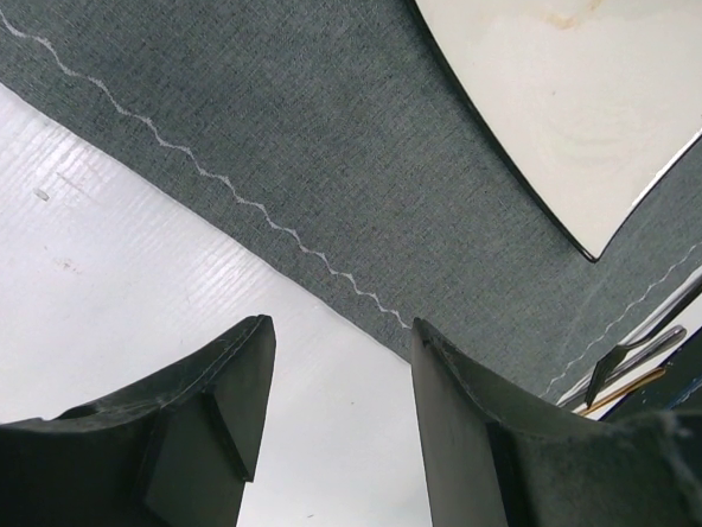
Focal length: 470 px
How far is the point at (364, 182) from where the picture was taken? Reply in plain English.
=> 25.6 centimetres, roughly.
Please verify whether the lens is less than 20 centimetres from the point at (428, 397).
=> Yes.
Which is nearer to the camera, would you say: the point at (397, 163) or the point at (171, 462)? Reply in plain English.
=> Closer: the point at (171, 462)
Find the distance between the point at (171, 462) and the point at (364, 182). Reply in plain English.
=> Somewhere around 20.4 centimetres.
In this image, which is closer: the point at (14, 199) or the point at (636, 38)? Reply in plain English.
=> The point at (14, 199), by the look of it.
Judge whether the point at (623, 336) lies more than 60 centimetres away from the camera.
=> No.
